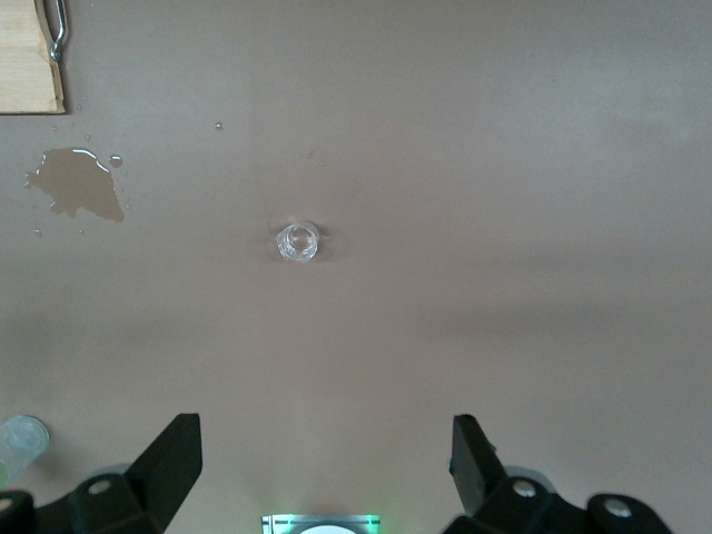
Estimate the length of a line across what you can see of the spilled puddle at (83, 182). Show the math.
Real size ≈ 11.4 cm
Edges: (28, 177), (113, 186)
Apparent size = √((113 − 28)² + (186 − 177)²) = 85 px
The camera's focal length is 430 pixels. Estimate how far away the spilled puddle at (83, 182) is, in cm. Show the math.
Depth = focal length × real size / apparent size = 430 × 11.4 / 85 = 57.7 cm
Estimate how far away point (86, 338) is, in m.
0.63
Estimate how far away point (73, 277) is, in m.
0.61
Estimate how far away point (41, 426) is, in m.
0.66
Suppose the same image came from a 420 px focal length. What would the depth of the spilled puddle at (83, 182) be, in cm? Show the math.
Depth = focal length × real size / apparent size = 420 × 11.4 / 85 = 56.3 cm
